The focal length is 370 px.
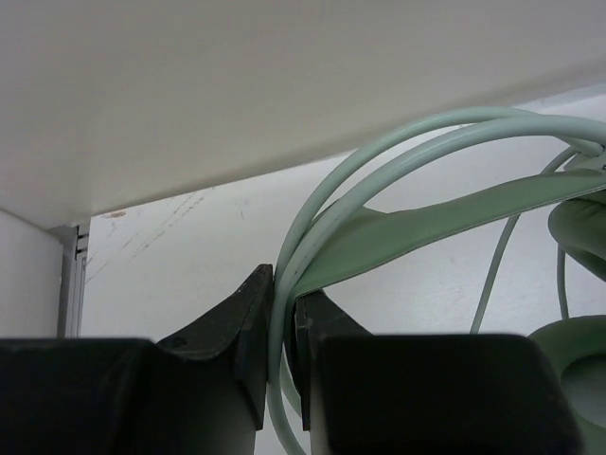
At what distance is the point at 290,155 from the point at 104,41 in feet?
1.011

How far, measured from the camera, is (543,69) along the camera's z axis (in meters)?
0.541

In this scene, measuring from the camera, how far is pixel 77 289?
0.659 meters

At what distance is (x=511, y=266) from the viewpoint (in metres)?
0.498

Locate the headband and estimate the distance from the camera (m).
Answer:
(417, 232), 0.117 m

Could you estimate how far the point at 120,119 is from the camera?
483 mm

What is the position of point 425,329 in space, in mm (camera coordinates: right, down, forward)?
(160, 129, 492)

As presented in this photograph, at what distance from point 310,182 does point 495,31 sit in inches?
12.74

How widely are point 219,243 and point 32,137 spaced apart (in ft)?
0.944

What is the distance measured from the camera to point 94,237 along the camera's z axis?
0.657 m

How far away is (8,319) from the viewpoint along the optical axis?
585mm

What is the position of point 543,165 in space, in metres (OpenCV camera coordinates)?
(0.351, -0.099, 0.541)

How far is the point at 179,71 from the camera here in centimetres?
43.2

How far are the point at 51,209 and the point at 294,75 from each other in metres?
0.486

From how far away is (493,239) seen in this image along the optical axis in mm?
516

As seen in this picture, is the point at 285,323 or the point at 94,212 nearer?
the point at 285,323

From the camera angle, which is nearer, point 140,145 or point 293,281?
point 293,281

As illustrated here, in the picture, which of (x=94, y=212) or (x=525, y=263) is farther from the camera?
(x=94, y=212)
